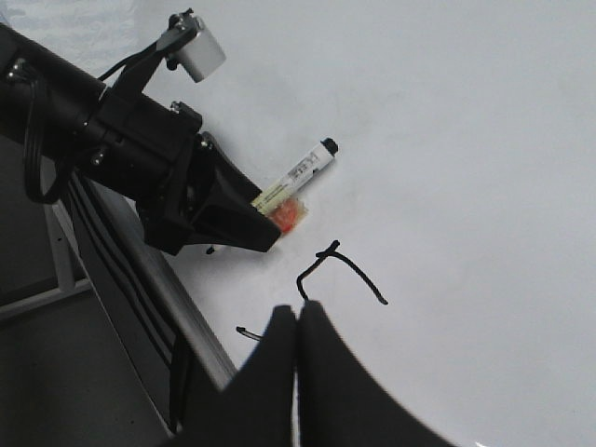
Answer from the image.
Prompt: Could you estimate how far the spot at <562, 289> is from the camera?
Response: About 0.259m from the camera.

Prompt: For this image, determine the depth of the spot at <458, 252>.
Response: Roughly 0.290m from the viewpoint.

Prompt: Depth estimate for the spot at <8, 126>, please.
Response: Around 0.250m.

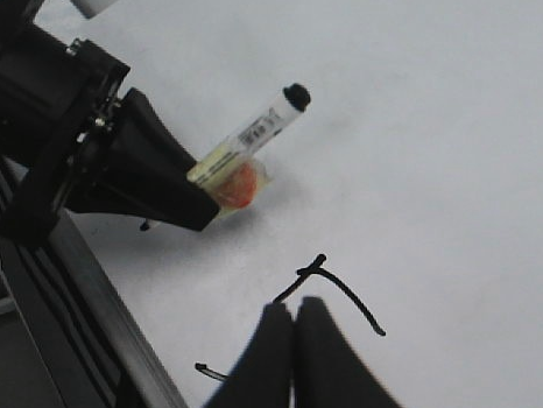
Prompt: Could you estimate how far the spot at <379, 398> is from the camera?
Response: About 0.078m from the camera.

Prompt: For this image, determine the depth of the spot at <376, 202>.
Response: Roughly 0.328m from the viewpoint.

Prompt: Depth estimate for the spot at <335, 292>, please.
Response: Around 0.323m.

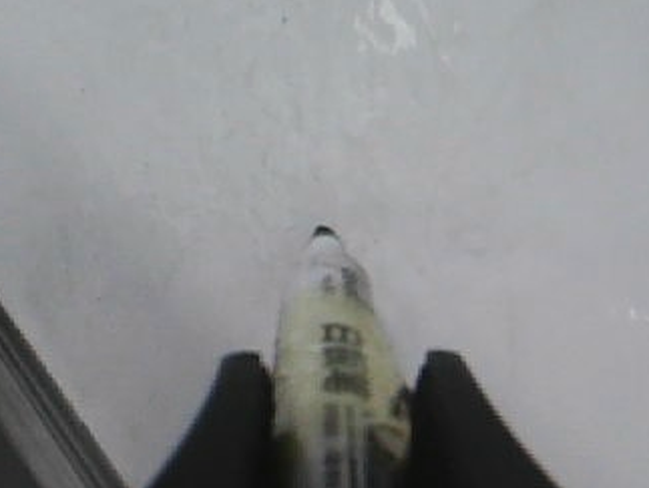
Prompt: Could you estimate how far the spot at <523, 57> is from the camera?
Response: About 0.199m from the camera.

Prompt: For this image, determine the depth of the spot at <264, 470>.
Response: Roughly 0.092m from the viewpoint.

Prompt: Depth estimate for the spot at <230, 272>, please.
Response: Around 0.237m.

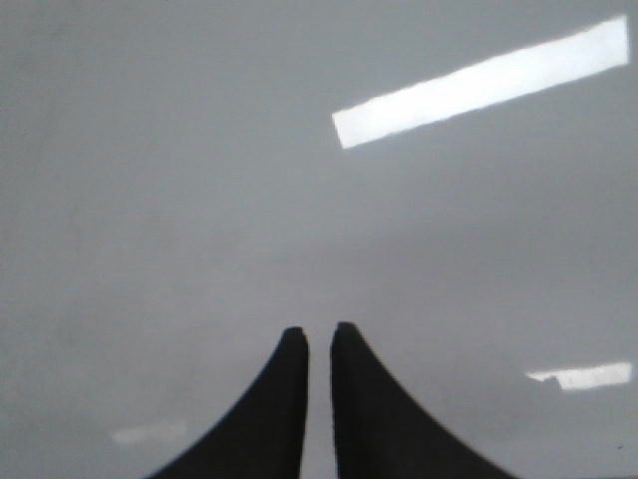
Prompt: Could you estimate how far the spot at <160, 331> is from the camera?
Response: About 0.288m from the camera.

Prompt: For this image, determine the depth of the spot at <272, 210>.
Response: Roughly 0.281m from the viewpoint.

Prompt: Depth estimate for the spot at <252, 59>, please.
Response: Around 0.302m.

